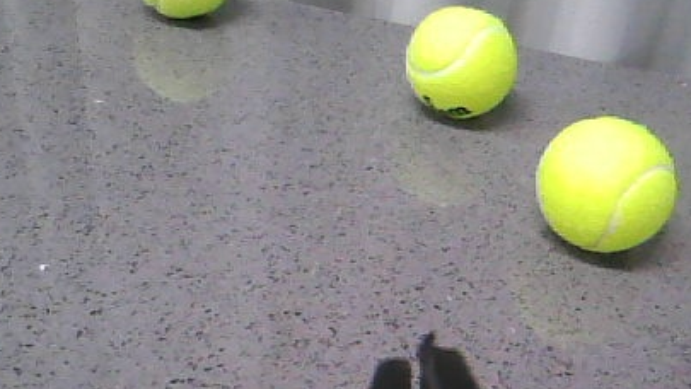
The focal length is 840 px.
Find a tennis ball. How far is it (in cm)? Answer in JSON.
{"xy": [606, 176], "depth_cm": 39.1}
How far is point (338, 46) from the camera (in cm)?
58.6
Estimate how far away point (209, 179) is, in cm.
43.0
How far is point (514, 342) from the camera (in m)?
0.362
